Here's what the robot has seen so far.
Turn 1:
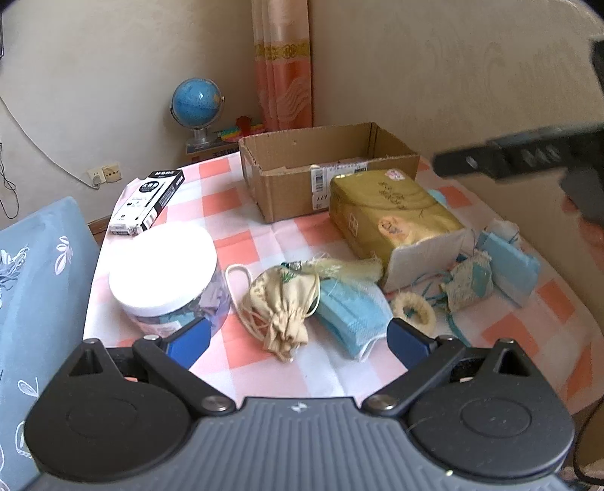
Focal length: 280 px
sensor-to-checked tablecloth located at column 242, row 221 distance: 35.6 cm
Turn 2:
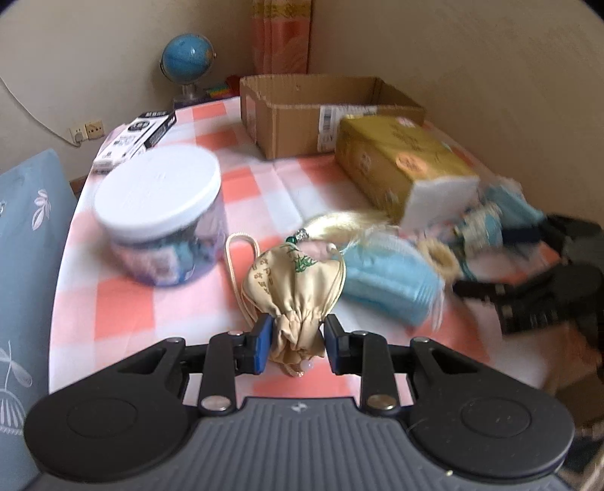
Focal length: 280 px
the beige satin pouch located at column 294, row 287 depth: 14.0 cm
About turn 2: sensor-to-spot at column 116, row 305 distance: 18.6 cm
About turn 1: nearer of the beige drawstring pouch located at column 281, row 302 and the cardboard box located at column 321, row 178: the beige drawstring pouch
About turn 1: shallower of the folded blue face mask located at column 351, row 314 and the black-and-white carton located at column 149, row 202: the folded blue face mask
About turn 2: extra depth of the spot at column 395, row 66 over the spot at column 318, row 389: 32.2 cm
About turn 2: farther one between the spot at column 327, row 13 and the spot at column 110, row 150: the spot at column 327, row 13
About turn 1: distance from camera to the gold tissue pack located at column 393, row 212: 25.7 cm
